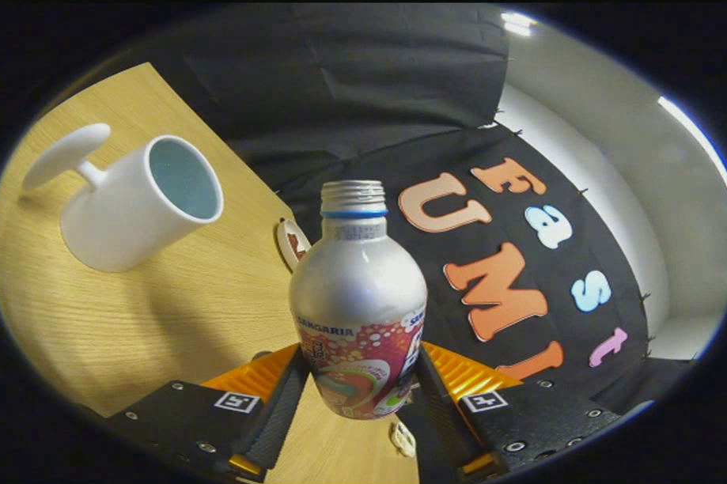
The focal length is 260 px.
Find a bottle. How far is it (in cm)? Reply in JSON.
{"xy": [357, 291], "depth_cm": 9.7}
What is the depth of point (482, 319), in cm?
73.1
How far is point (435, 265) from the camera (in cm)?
82.6
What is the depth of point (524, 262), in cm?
76.0
